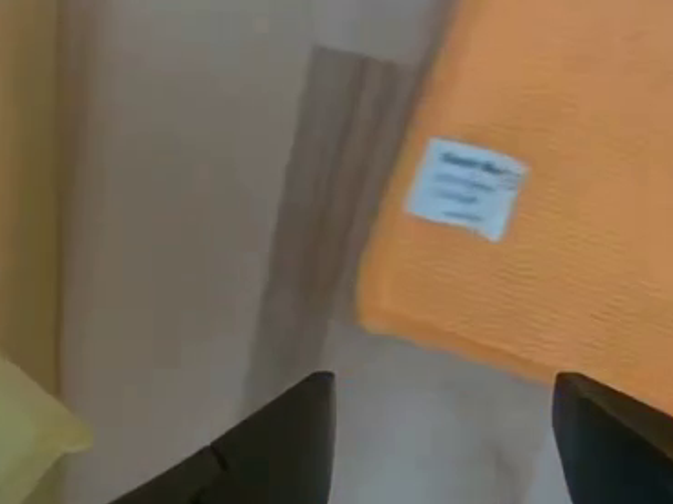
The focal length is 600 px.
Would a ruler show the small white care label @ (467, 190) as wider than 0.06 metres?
No.

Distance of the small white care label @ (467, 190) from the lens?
About 15 centimetres.

